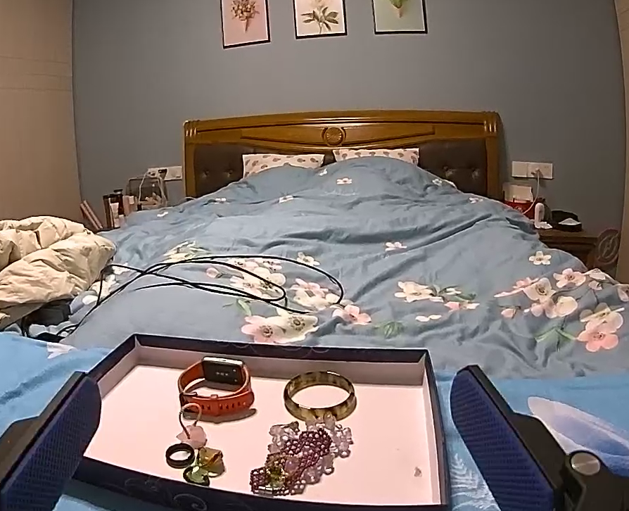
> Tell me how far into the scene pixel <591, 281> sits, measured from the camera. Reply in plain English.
From the lens, pixel <591, 281> is about 0.76m away.
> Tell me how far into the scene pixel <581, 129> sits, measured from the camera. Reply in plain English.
From the lens, pixel <581, 129> is about 2.09m away.
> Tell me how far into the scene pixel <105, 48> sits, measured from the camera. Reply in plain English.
From the lens, pixel <105, 48> is about 2.50m away.
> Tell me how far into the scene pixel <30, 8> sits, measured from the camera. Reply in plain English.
From the lens, pixel <30, 8> is about 2.05m away.
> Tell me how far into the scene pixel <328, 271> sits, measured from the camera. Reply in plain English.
From the lens, pixel <328, 271> is about 1.06m away.
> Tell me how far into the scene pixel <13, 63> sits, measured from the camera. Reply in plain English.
From the lens, pixel <13, 63> is about 2.03m away.
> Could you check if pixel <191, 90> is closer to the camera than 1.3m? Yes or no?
no
